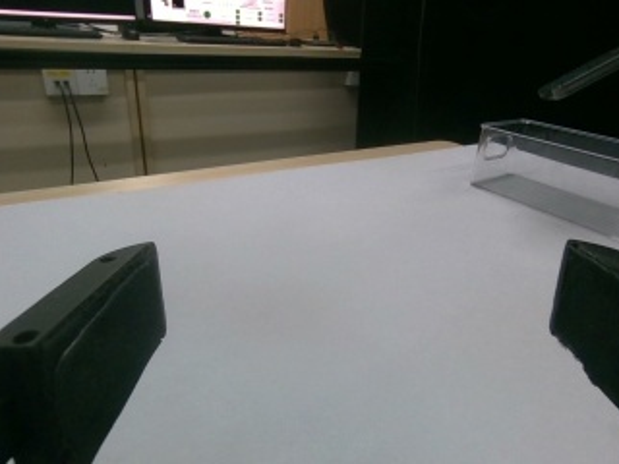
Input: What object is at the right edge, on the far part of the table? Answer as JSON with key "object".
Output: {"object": "clear plastic box"}
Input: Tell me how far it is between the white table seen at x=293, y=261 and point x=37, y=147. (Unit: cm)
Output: Roughly 132.0 centimetres
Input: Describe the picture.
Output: Two black gripper fingers frame a mostly empty white tabletop with a clear plastic box on the right, and a desk with monitors stands in the background.
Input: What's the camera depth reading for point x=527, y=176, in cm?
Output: Roughly 44.8 centimetres
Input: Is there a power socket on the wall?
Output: Yes, at the upper left.
